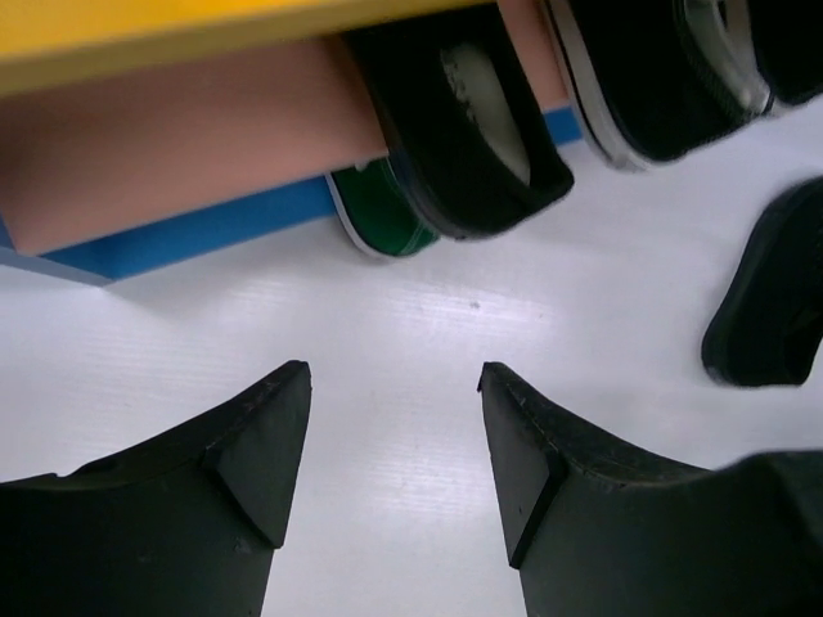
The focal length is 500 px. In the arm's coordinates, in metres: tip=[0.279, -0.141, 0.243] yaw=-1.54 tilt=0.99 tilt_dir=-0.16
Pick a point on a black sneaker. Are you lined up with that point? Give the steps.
Black sneaker: at (479, 166)
Where the gripper would land, going straight down: (319, 360)
Gap right in the picture ≈ 0.049 m
Gap up in the picture ≈ 0.084 m
Picture right, in the arm's axes = (cos(yaw), sin(yaw)) = (cos(-1.54), sin(-1.54)) = (0.031, -1.000)
Picture up, in the arm's axes = (-sin(yaw), cos(yaw)) = (1.000, 0.031)
Move = gap right × picture right + gap up × picture up = 0.049 × (0.031, -1.000) + 0.084 × (1.000, 0.031) = (0.086, -0.046) m
Goal = tip + move = (0.279, -0.141) + (0.086, -0.046) = (0.365, -0.187) m
Distance to move = √(0.086² + (-0.046)²) = 0.098 m
Lined up (within 0.02 m)? 0.098 ≥ 0.02, so no
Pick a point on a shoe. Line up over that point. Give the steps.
Shoe: at (761, 341)
Where the gripper would land, going straight down: (319, 360)
Gap right in the picture ≈ 0.371 m
Gap up in the picture ≈ 0.013 m
Picture right, in the arm's axes = (cos(yaw), sin(yaw)) = (cos(-1.54), sin(-1.54)) = (0.031, -1.000)
Picture up, in the arm's axes = (-sin(yaw), cos(yaw)) = (1.000, 0.031)
Move = gap right × picture right + gap up × picture up = 0.371 × (0.031, -1.000) + 0.013 × (1.000, 0.031) = (0.025, -0.371) m
Goal = tip + move = (0.279, -0.141) + (0.025, -0.371) = (0.304, -0.512) m
Distance to move = √(0.025² + (-0.371)²) = 0.372 m
Lined up before the move (within 0.02 m)? 0.372 ≥ 0.02, so no
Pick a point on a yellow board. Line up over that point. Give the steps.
Yellow board: at (55, 41)
Where the gripper would land, going straight down: (319, 360)
Gap right in the picture ≈ -0.076 m
Gap up in the picture ≈ 0.064 m
Picture right, in the arm's axes = (cos(yaw), sin(yaw)) = (cos(-1.54), sin(-1.54)) = (0.031, -1.000)
Picture up, in the arm's axes = (-sin(yaw), cos(yaw)) = (1.000, 0.031)
Move = gap right × picture right + gap up × picture up = -0.076 × (0.031, -1.000) + 0.064 × (1.000, 0.031) = (0.062, 0.078) m
Goal = tip + move = (0.279, -0.141) + (0.062, 0.078) = (0.341, -0.063) m
Distance to move = √(0.062² + 0.078²) = 0.100 m
Lined up before the move (within 0.02 m)? 0.100 ≥ 0.02, so no
